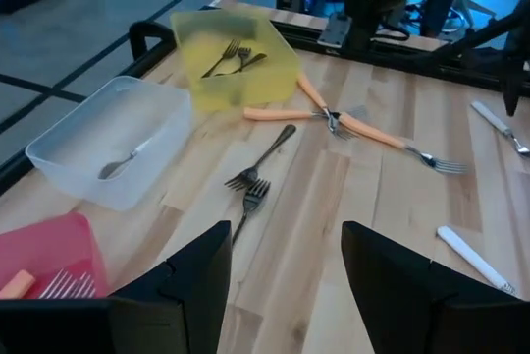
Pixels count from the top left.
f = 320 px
To set a cup at the far left of the pair in the image, next to which object should it go, the orange-handled fork at column 444, row 166 or the silver fork at column 66, row 288? Return JSON.
Answer:
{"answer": "the silver fork"}
If the arm adds an item to the right end of the row formed by the orange-handled fork at column 444, row 166 and the silver fork at column 66, row 288, which one does it go next to, the silver fork at column 66, row 288 or the orange-handled fork at column 444, row 166? Return JSON.
Answer:
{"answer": "the orange-handled fork"}
If pixel rows were numbered from the bottom of the photo upward, which of the silver fork at column 66, row 288 or the orange-handled fork at column 444, row 166 would sit on a lower-numbered row? Return JSON.
Answer:
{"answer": "the silver fork"}
To bring the camera into contact with one of the orange-handled fork at column 444, row 166 or the silver fork at column 66, row 288, which needs more travel? Return JSON.
Answer:
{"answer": "the orange-handled fork"}
